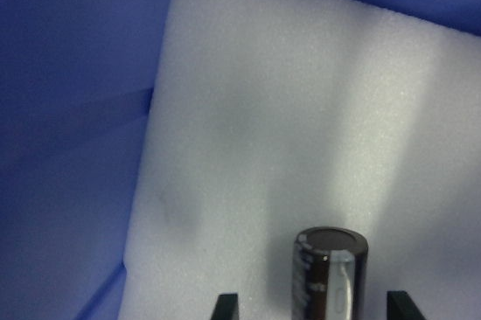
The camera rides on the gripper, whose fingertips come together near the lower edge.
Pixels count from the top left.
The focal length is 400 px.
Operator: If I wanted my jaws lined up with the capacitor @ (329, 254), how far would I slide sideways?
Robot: It's 8 mm to the right.
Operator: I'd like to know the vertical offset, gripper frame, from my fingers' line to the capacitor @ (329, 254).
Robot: Around 20 mm up, I think.
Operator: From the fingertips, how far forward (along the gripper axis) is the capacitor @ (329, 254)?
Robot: About 11 mm.
